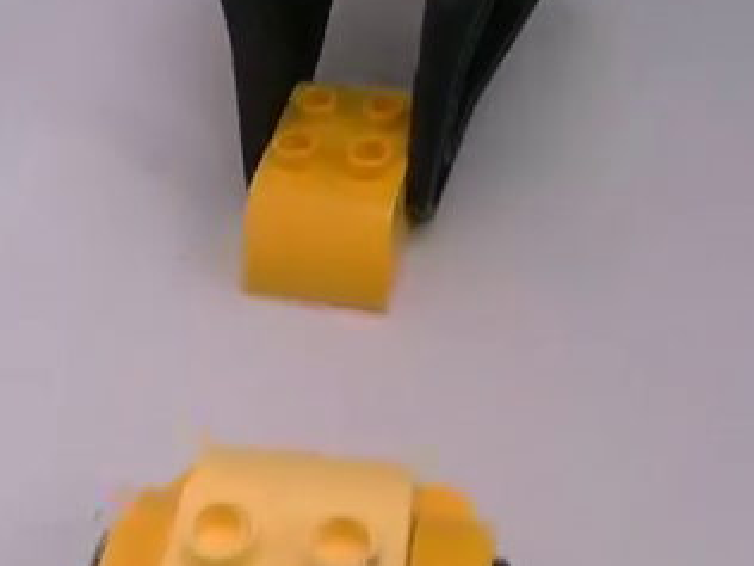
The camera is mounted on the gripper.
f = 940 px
2.3 inches: is the studded yellow block at [328, 187] wider than that? (yes/no) no
